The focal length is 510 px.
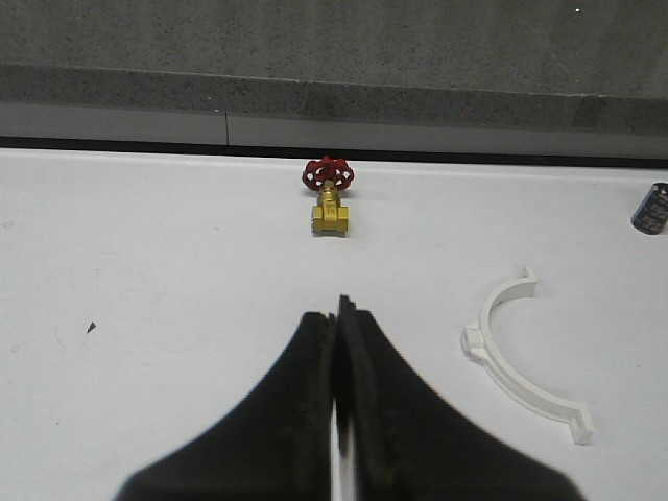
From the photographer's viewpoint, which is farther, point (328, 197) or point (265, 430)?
point (328, 197)

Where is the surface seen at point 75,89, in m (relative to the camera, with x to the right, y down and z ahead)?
(-0.255, -0.136, 0.508)

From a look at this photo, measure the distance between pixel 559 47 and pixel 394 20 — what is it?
0.206 meters

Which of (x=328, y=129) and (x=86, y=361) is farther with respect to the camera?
(x=328, y=129)

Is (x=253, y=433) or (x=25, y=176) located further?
(x=25, y=176)

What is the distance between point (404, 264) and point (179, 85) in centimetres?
28.2

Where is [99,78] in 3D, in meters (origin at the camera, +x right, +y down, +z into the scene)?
(-0.228, -0.144, 0.500)

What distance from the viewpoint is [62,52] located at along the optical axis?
1.674 ft

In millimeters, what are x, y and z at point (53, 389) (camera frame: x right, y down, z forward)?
(-194, 112, 356)

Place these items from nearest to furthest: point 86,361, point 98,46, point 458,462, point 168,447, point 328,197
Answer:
point 458,462
point 168,447
point 86,361
point 328,197
point 98,46

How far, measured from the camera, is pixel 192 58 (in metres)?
0.524

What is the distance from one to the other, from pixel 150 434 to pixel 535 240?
0.381 meters

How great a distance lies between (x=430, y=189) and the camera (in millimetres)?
557

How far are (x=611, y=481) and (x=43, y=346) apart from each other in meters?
0.406

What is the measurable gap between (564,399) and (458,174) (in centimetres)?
28.1

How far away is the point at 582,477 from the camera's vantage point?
0.340 m

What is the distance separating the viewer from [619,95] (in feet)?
1.759

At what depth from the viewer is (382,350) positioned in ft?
0.332

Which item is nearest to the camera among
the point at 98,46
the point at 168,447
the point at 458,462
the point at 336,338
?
the point at 458,462

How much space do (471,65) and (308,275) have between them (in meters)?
0.302

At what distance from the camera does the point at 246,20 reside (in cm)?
57.8

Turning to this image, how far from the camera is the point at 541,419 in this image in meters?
0.369

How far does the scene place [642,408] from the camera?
380 mm
